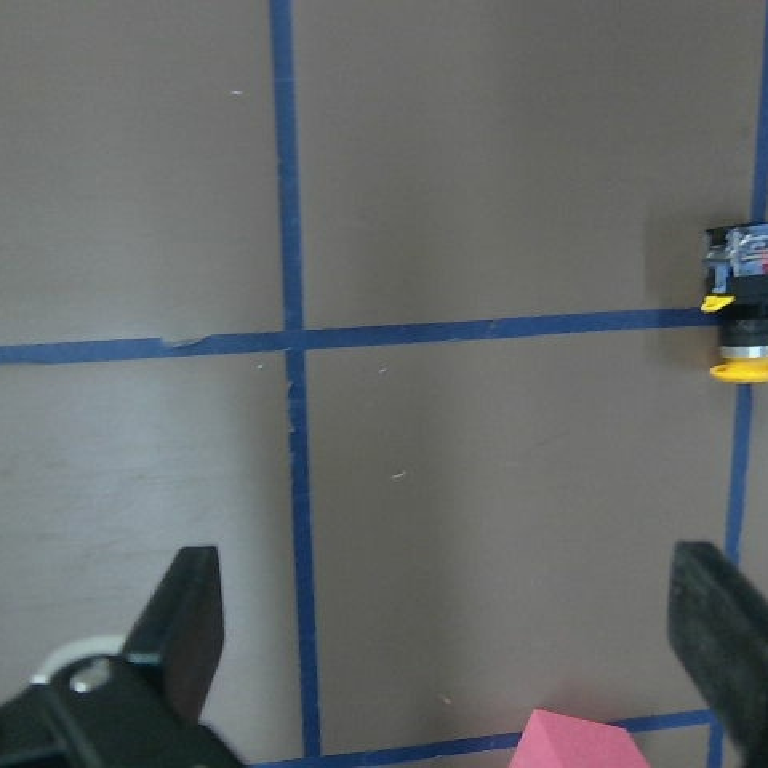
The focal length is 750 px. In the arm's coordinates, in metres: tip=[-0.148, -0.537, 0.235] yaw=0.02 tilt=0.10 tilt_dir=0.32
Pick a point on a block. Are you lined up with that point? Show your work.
Block: pixel (557, 740)
Where the gripper would land: (382, 380)
Offset right in the picture ≈ 0.091 m
Offset up in the picture ≈ -0.198 m
Picture right, in the arm's axes = (cos(yaw), sin(yaw)) = (cos(0.02), sin(0.02)) = (1.000, 0.020)
Picture up, in the arm's axes = (-sin(yaw), cos(yaw)) = (-0.020, 1.000)
Move = offset right × picture right + offset up × picture up = 0.091 × (1.000, 0.020) + (-0.198) × (-0.020, 1.000) = (0.095, -0.196) m
Goal = tip + move = (-0.148, -0.537) + (0.095, -0.196) = (-0.053, -0.733) m
Length of the move = √(0.095² + (-0.196)²) = 0.218 m
Lined up (within 0.02 m)? 0.218 ≥ 0.02, so no
